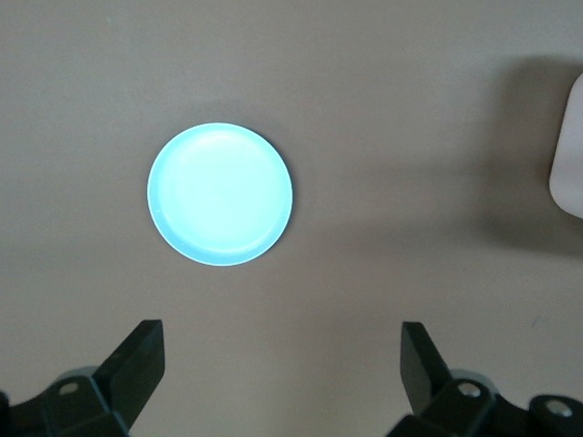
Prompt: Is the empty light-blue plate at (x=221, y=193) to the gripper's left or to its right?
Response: Left.

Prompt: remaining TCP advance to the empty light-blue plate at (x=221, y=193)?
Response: About 0.368 m.

